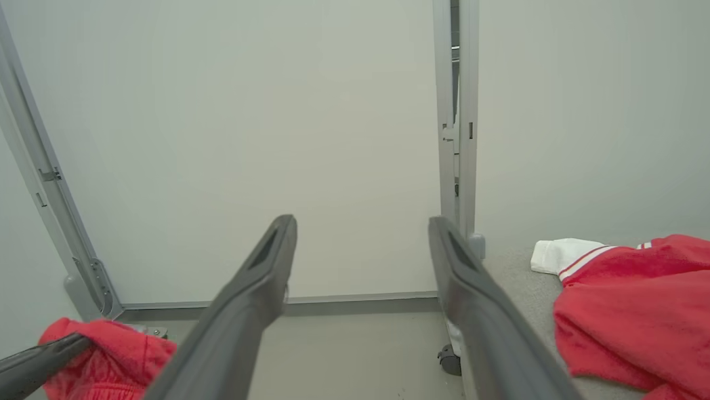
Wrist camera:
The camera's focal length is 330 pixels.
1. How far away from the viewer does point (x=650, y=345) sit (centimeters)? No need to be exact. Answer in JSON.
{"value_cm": 25}
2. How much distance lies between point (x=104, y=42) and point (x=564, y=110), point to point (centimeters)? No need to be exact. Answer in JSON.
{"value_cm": 100}
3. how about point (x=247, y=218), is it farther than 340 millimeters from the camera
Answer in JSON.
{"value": true}
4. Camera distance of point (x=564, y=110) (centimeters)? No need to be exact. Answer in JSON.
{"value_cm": 68}
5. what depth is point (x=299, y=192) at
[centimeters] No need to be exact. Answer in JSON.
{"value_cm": 80}
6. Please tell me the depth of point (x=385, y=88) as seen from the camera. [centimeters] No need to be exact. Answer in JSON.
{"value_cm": 70}
